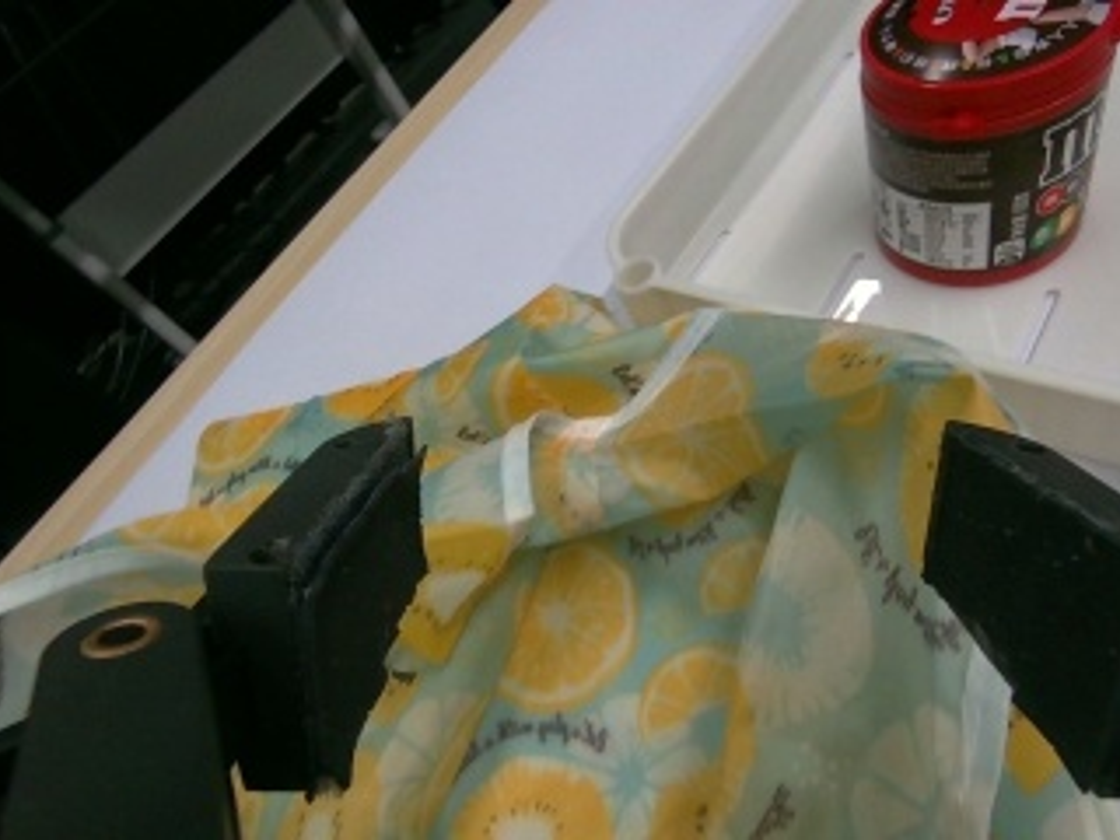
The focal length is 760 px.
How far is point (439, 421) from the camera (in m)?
0.247
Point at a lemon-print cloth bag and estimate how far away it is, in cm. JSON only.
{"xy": [687, 666], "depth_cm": 21.0}
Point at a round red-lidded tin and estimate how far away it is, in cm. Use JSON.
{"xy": [981, 68], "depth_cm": 19.1}
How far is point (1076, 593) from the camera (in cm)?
7.4
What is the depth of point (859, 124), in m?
0.314
